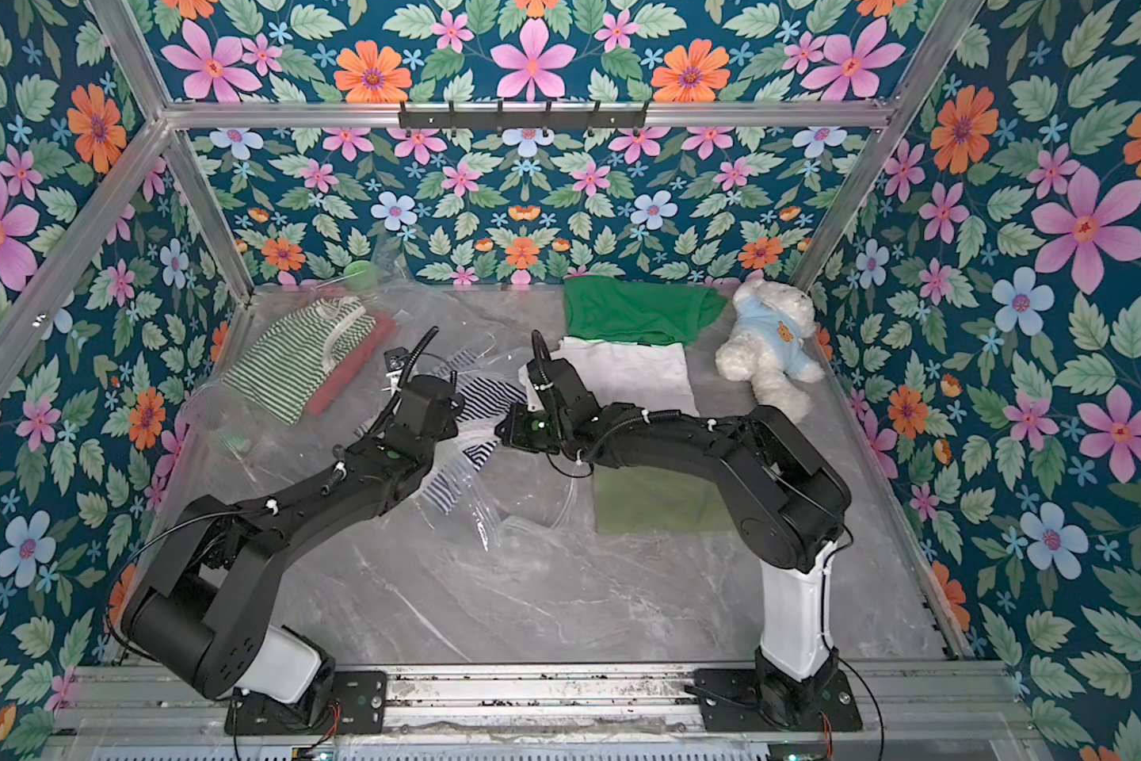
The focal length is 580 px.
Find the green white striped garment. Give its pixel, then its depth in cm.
(280, 370), 103.9 cm
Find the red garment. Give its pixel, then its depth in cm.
(359, 353), 106.2 cm
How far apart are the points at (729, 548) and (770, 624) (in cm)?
25.9
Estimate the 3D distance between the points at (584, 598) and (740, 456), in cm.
41.3
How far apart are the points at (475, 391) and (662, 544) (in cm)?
39.9
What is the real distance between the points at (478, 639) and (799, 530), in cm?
47.9
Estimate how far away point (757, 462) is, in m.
0.580
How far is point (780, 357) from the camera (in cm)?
103.2
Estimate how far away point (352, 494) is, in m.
0.577
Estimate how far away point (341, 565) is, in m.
0.867
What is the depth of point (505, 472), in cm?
97.0
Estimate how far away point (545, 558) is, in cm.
87.6
